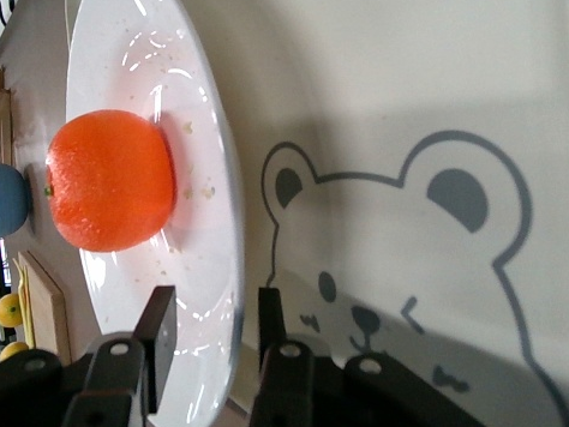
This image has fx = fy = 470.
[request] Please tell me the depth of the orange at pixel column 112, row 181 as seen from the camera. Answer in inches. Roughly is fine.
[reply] Approximately 9in.
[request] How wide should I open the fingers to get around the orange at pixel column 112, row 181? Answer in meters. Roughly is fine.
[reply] Approximately 0.07m.
